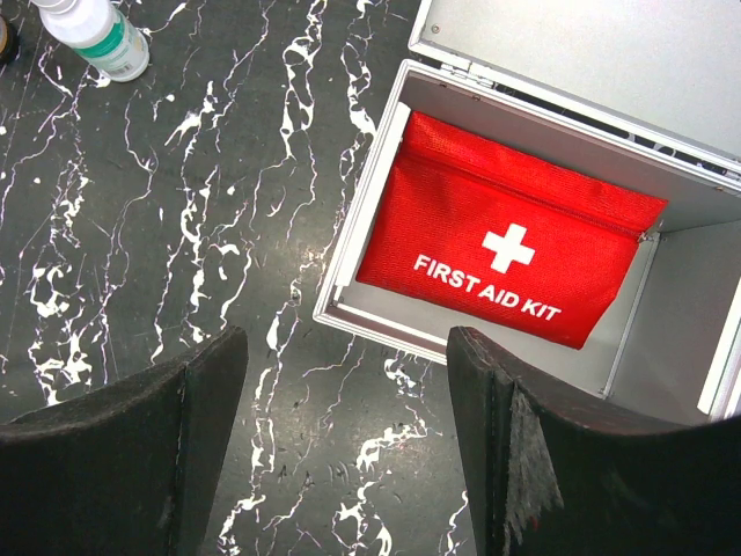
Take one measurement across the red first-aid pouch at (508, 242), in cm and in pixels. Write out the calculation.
Real size: about 12.3 cm
Endpoints: (482, 317), (538, 159)
Size in the image = sqrt((538 - 482)^2 + (317 - 159)^2) = 168 px
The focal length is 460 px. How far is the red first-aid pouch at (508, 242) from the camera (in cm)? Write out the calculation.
Distance from the camera = focal length * real size / size in the image = 460 * 12.3 / 168 = 33.7 cm
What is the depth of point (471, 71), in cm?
25.8
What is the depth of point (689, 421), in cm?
27.9
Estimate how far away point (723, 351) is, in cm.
27.3
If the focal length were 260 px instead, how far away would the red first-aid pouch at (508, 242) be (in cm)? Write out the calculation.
Distance from the camera = focal length * real size / size in the image = 260 * 12.3 / 168 = 19.0 cm
